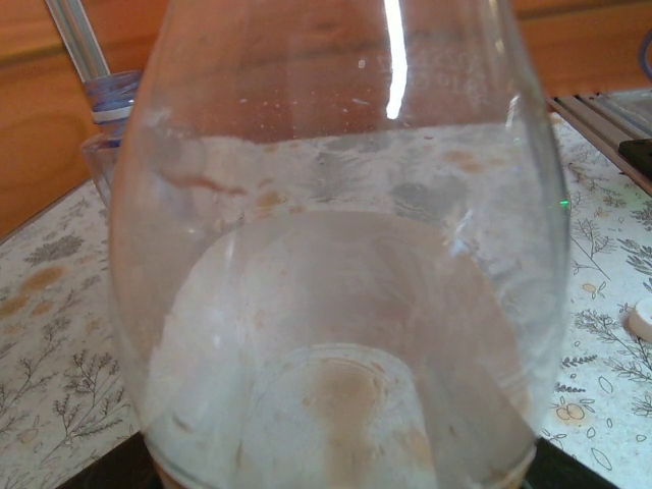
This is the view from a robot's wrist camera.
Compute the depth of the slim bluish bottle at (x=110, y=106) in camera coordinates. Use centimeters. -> About 18.6 cm.
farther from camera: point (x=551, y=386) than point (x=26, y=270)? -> No.
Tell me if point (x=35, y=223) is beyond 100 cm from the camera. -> No.
